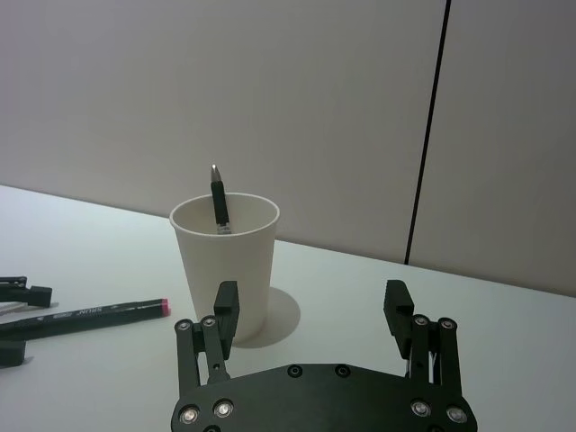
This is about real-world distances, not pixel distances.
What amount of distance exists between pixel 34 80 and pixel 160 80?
0.24m

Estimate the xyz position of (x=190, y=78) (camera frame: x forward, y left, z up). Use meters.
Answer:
(0.449, 0.127, 0.175)

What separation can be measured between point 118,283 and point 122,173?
226 mm

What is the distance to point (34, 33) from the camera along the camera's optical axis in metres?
0.51

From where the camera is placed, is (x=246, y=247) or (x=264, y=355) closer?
(x=246, y=247)

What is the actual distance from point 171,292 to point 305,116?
9.84 inches

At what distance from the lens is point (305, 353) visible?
0.994ft

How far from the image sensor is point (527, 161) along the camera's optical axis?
0.35 m

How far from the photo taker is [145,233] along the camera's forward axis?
0.50m

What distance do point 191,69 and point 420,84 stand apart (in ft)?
0.91

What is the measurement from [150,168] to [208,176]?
3.94 inches

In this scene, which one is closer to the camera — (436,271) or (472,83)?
(472,83)

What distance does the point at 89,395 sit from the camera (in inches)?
10.20

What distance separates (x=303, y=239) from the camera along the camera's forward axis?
1.586 ft

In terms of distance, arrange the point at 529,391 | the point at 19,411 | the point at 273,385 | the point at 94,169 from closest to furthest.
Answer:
the point at 273,385
the point at 19,411
the point at 529,391
the point at 94,169

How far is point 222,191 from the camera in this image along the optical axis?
32.1 centimetres

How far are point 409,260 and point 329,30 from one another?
283mm

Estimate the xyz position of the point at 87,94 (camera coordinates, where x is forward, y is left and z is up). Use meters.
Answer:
(0.516, 0.297, 0.180)

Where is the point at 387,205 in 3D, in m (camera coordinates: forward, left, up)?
(0.424, -0.117, 0.013)

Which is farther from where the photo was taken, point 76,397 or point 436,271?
point 436,271

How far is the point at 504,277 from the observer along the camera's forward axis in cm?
40.8

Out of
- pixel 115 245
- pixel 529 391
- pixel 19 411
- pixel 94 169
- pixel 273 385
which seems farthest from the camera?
pixel 94 169

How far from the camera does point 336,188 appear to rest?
438mm
